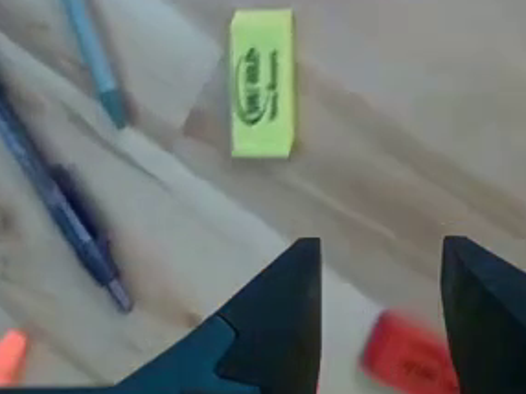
[request] To stack the yellow eraser at pixel <262, 83> on top of the red eraser at pixel <416, 367>, which way across the picture must the yellow eraser at pixel <262, 83> be moved, right or left?
[a] left
[b] right
[reply] b
[request] In image coordinates where x increases rightward, what sign, positive or negative, does the horizontal displacement from the yellow eraser at pixel <262, 83> to the red eraser at pixel <416, 367> have?
[a] negative
[b] positive
[reply] b
